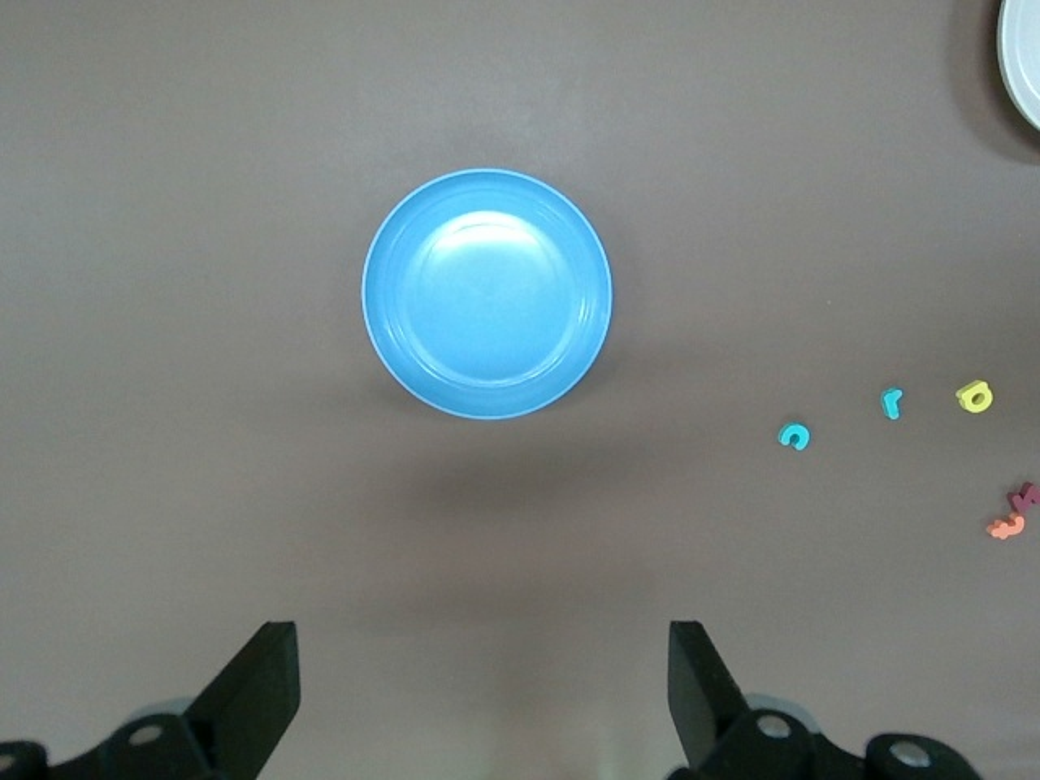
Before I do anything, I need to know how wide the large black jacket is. I can't see the large black jacket here.
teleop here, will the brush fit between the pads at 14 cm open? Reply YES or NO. I can't see the brush here.
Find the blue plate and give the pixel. (489, 293)
